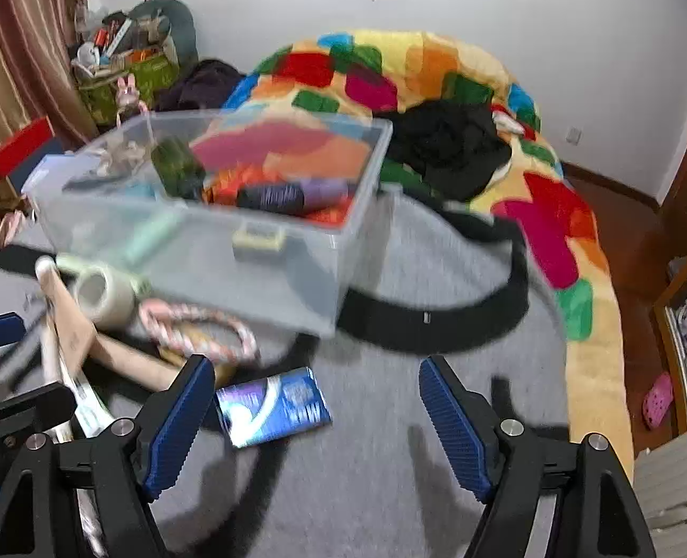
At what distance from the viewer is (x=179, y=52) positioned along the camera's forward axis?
130.1cm

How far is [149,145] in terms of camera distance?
28.6 centimetres

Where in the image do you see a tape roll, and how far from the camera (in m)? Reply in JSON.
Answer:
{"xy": [102, 293], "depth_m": 0.165}

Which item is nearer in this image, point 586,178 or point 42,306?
point 42,306

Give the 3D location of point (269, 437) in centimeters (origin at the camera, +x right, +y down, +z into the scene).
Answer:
(-3.2, 7.0, 13.0)

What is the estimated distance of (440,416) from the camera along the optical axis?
0.095 m

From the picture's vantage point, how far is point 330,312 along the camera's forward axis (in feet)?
0.552

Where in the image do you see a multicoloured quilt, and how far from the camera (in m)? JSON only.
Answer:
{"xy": [427, 77], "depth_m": 0.708}

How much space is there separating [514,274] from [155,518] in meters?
0.263

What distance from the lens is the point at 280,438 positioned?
138mm

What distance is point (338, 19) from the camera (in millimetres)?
1263

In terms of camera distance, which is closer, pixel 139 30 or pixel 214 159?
pixel 214 159

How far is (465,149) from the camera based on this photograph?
0.595 m

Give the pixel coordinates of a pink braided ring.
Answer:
[198,326]

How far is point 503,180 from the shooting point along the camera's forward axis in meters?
0.533

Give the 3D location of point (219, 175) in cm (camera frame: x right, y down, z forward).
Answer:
(-10.7, -9.1, 26.3)

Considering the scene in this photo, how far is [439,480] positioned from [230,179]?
25.3 centimetres

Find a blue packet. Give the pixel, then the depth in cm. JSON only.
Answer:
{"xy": [275, 405], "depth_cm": 14.0}

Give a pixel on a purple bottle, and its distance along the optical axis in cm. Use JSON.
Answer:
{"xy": [291, 195], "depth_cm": 23.0}

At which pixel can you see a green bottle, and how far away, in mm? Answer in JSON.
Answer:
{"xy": [177, 165], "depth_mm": 249}

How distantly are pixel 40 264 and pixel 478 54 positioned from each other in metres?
1.011

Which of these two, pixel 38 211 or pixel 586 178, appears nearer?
pixel 38 211

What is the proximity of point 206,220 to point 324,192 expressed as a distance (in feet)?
0.405
